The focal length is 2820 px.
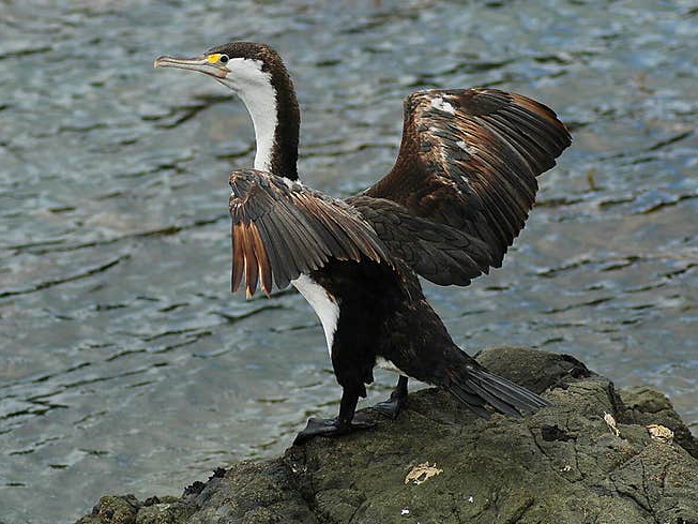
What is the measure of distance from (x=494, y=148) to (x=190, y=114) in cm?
1133

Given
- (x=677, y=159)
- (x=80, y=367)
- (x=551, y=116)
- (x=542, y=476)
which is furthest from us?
(x=677, y=159)

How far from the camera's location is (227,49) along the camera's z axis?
16.0 m

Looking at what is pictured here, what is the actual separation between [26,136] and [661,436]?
12.7 meters

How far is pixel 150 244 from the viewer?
2310 cm

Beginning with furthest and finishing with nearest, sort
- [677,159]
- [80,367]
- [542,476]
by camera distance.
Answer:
[677,159]
[80,367]
[542,476]

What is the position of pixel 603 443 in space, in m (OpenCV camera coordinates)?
(1.21, 0.86, 13.38)

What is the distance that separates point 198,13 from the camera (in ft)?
97.0

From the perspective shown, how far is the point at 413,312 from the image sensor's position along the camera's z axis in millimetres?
13915

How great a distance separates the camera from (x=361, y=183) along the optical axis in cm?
2419

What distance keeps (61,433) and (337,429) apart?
5.42 m

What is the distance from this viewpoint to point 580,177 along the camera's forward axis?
80.4ft

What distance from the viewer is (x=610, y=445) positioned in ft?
43.7

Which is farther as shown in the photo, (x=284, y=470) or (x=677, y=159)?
(x=677, y=159)

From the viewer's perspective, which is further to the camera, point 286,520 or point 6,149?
point 6,149

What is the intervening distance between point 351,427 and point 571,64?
543 inches

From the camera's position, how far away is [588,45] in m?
28.1

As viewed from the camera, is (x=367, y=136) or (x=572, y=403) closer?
(x=572, y=403)

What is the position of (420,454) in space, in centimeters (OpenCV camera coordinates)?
(34, 91, 1333)

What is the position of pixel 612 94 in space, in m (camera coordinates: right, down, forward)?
(2.49, -1.57, 26.55)

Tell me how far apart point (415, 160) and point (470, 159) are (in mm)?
375

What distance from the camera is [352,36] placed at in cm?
2871

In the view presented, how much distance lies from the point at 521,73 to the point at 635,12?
110 inches
